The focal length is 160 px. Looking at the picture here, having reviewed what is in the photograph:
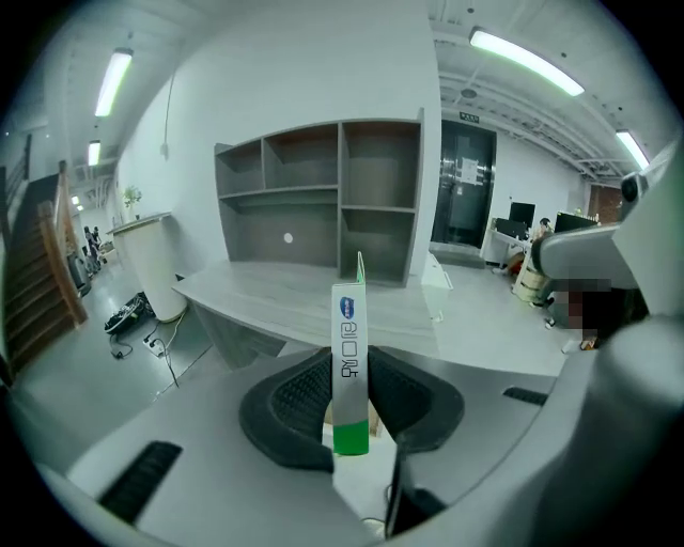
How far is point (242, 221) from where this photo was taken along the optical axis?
30.41 inches

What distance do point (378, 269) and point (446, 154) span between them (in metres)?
3.461

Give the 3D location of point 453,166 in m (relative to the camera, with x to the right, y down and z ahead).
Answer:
(2.211, -2.119, 2.525)

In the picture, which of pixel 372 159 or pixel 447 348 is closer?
pixel 372 159

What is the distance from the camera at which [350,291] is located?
0.339ft

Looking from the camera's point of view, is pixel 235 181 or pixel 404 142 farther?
pixel 235 181

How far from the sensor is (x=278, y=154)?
0.569 m

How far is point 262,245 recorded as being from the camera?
2.657 ft

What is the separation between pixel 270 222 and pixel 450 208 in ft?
11.730

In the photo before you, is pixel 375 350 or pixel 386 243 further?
pixel 386 243

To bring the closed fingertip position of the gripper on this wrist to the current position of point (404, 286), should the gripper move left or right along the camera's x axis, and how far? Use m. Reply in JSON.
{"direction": "right", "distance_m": 0.221}

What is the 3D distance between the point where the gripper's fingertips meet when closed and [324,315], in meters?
0.342

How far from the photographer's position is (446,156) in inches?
97.67

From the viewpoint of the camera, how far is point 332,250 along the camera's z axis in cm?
73.1

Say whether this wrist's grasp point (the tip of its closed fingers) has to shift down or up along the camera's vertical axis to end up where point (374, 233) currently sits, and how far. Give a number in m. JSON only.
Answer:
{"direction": "up", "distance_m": 0.211}

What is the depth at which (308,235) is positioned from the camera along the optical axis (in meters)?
0.731

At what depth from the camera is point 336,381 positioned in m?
0.091

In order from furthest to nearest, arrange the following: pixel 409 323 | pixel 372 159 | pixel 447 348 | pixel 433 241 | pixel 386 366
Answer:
pixel 433 241
pixel 447 348
pixel 372 159
pixel 409 323
pixel 386 366

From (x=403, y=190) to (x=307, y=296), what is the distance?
52.4 centimetres

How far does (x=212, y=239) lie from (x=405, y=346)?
4.059ft

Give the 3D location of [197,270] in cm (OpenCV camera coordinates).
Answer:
(-123.6, -0.4, 108.8)

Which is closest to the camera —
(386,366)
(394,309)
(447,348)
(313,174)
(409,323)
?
(386,366)

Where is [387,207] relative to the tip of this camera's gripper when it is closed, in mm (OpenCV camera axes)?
(132, -257, 377)

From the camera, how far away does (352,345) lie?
95 millimetres

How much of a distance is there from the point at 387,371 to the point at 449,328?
5.679 ft

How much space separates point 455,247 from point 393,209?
350.5 cm

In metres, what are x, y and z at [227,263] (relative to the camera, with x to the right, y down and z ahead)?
(-0.625, -0.043, 0.758)
